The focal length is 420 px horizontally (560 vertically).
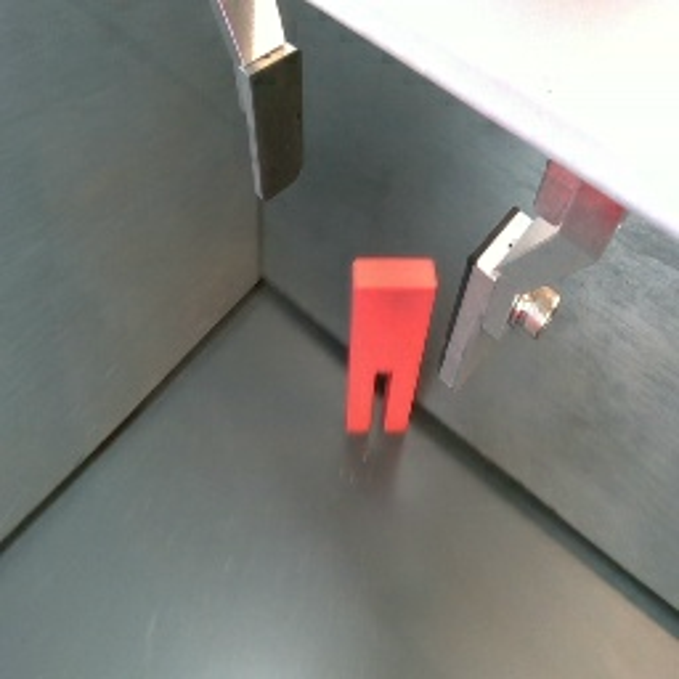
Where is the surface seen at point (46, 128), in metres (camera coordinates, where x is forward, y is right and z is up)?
(0.249, -0.173, 0.097)

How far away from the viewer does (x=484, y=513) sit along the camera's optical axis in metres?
0.25

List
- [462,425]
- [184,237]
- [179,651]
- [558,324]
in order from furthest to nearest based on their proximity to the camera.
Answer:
[184,237]
[462,425]
[558,324]
[179,651]

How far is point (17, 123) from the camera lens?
0.790 ft

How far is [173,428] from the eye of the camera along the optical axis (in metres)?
0.28

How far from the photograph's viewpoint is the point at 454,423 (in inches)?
10.39

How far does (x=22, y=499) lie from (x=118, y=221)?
138mm

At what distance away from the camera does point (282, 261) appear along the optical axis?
12.73 inches

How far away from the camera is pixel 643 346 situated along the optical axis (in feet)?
0.73

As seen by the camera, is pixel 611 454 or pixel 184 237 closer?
pixel 611 454

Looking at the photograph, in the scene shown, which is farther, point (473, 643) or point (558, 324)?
point (558, 324)

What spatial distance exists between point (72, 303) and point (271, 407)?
133 mm

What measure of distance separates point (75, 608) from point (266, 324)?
0.18 meters

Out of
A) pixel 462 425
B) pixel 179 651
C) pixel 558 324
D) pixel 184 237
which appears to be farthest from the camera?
pixel 184 237

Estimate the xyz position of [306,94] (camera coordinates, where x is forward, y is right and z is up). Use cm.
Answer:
(31.9, -1.9, 14.4)

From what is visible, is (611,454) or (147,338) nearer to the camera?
(611,454)

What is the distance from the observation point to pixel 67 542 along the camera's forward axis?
0.24m

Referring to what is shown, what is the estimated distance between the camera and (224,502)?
0.826 feet

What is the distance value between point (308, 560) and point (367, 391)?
8.0cm

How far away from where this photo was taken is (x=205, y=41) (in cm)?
30.9

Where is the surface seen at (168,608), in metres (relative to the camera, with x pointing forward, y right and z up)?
(0.223, -0.088, -0.108)

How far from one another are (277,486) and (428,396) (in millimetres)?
106

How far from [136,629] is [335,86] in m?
0.29
